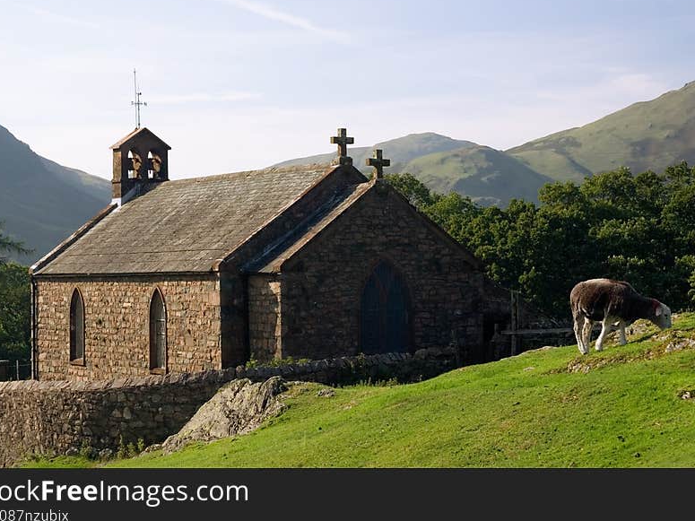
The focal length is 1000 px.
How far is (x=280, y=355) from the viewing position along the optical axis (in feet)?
98.6

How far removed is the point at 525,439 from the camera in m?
16.6

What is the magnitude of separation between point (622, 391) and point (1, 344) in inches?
1588

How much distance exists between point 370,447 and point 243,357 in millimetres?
13247

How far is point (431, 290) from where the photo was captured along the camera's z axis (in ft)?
112

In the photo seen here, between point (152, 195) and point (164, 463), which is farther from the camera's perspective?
point (152, 195)

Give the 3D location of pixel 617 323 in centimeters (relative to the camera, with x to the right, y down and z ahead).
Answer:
(558, 130, 2065)

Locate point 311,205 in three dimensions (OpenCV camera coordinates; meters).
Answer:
(-1.20, -1.84, 33.67)

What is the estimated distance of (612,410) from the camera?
1679cm

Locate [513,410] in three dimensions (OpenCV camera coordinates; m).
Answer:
(3.02, 2.73, 18.21)

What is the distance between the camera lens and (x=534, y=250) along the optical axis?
4170cm

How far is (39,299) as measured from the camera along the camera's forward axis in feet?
132

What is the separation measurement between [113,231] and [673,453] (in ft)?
98.2

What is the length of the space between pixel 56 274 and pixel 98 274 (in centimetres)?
347

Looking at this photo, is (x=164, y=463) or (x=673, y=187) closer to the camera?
(x=164, y=463)

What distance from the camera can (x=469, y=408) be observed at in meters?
19.4

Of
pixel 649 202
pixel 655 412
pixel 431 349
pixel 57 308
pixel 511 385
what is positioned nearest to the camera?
pixel 655 412

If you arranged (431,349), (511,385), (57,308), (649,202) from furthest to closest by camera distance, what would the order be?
(649,202) > (57,308) > (431,349) > (511,385)

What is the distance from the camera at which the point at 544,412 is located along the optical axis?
17.5m

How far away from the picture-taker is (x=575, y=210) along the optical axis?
4408cm

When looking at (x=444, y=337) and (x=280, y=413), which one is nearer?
(x=280, y=413)

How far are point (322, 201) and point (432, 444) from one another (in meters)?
17.4

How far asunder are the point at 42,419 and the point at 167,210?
1389 centimetres
